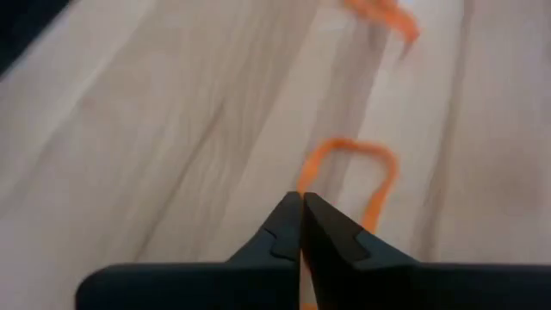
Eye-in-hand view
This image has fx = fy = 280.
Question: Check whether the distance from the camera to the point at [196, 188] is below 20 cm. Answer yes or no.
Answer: yes

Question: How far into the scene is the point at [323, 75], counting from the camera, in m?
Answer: 0.158 m

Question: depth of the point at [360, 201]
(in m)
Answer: 0.132 m

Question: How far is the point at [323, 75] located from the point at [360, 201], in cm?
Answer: 7.3 cm

